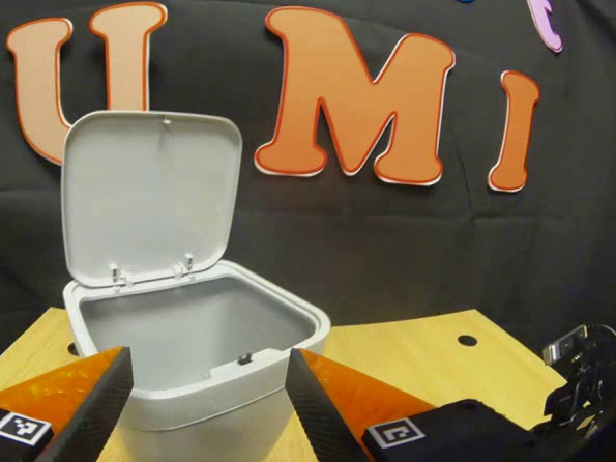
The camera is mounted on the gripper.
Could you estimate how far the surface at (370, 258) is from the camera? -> 70.2 cm
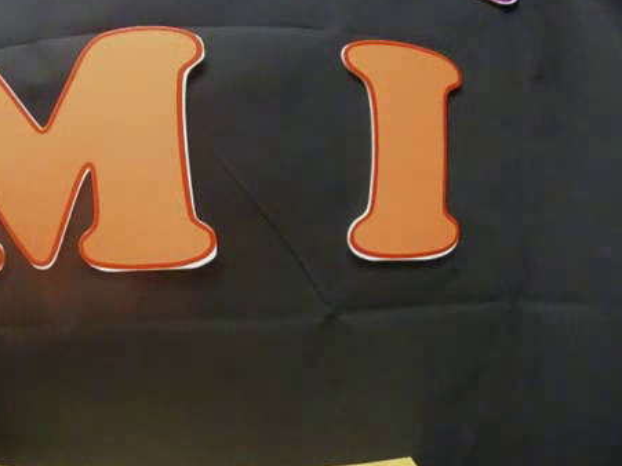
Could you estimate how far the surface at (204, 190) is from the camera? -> 50.0 cm
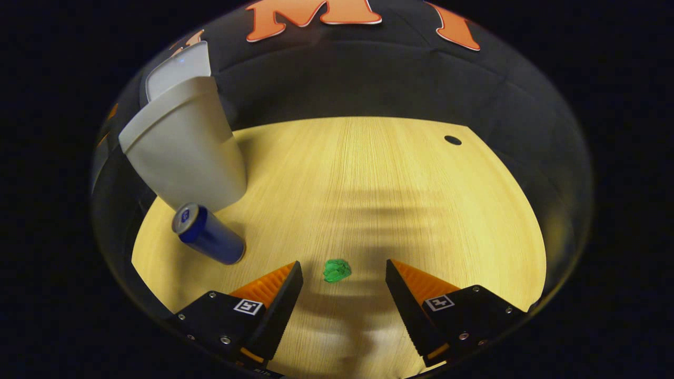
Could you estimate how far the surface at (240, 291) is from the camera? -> 8.4 cm
